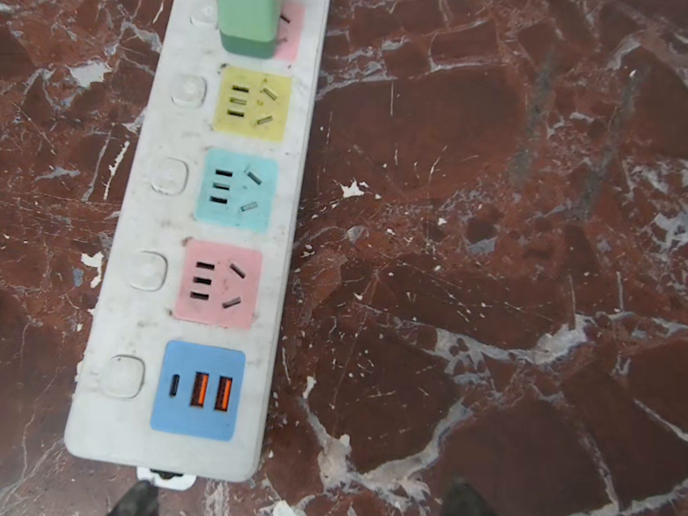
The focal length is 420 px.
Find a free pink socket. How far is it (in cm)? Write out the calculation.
Pixel: (221, 273)
Opposite edges: (211, 324), (225, 245)
Size in the image = √((225 − 211)² + (324 − 245)²) = 80 px
Actual size ≈ 3.3 cm
Depth = focal length × actual size ÷ size in the image = 420 × 3.3 ÷ 80 = 17.3 cm
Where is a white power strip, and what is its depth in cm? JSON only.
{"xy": [142, 419], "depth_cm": 17.2}
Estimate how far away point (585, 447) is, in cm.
21.5
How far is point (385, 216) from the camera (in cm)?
23.2
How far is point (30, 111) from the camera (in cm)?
22.9
